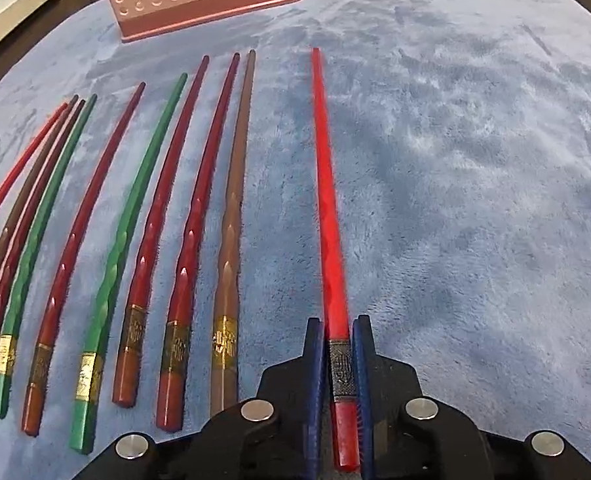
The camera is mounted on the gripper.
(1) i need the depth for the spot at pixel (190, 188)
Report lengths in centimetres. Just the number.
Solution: 19.2
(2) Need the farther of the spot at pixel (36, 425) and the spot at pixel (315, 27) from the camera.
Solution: spot at pixel (315, 27)
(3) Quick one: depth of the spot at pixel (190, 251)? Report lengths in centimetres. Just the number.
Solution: 16.3
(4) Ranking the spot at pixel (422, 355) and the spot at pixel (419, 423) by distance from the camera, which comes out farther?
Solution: spot at pixel (422, 355)
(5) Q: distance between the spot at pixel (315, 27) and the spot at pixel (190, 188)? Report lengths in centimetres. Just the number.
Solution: 16.9
